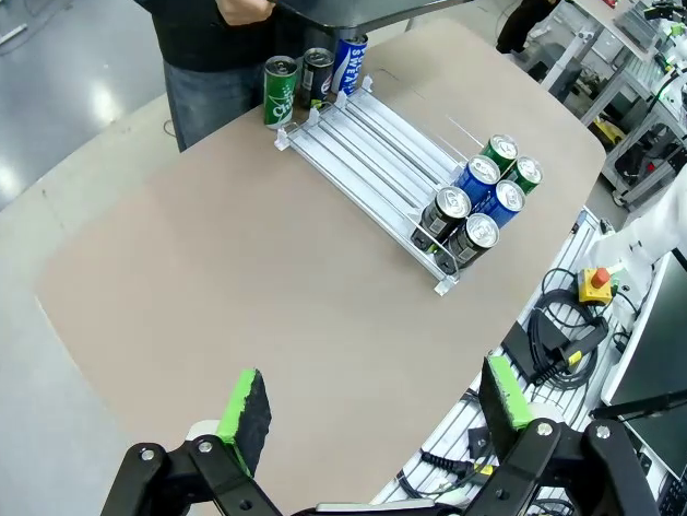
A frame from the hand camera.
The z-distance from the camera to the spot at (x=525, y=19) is 205.3 centimeters.
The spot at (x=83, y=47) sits 180.2 centimeters from the camera.
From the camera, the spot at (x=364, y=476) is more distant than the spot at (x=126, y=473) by 39.8 centimeters.
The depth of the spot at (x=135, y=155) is 158.3 centimeters.
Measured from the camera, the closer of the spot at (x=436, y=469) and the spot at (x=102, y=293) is the spot at (x=102, y=293).
